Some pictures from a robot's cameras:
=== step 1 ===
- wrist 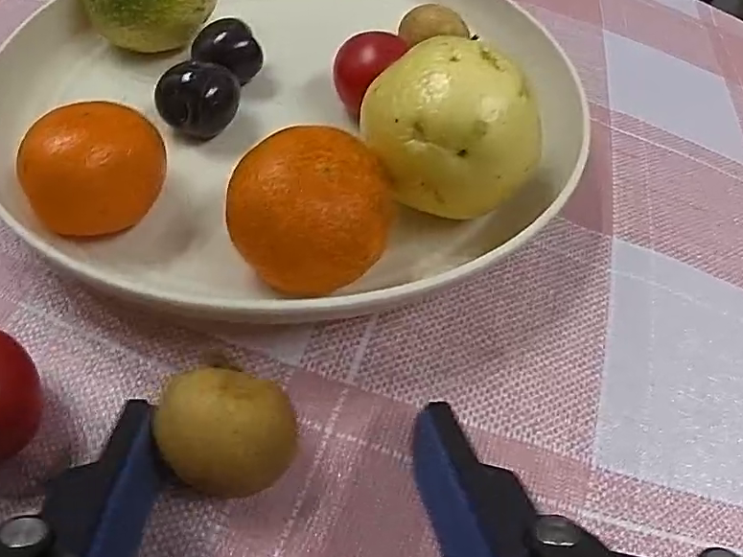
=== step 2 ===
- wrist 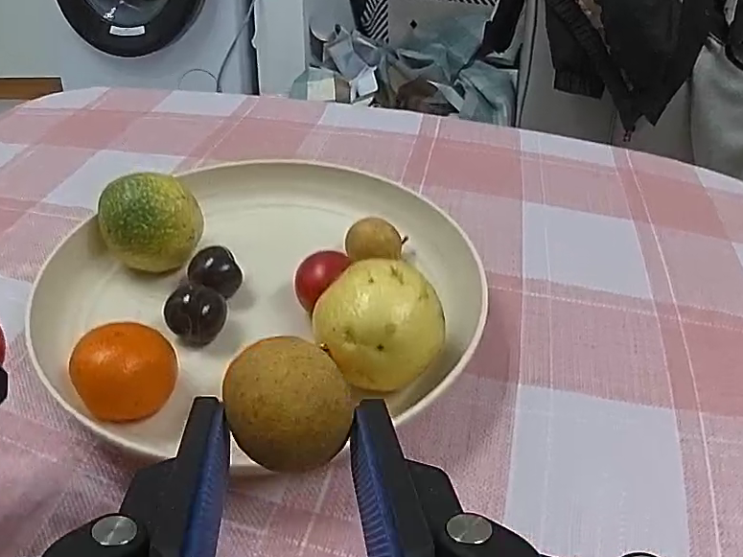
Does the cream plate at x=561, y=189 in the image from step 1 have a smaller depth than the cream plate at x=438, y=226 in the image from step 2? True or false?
true
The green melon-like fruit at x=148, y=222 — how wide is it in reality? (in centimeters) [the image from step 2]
5.1 centimeters
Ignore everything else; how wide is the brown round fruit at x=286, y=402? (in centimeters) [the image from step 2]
2.7 centimeters
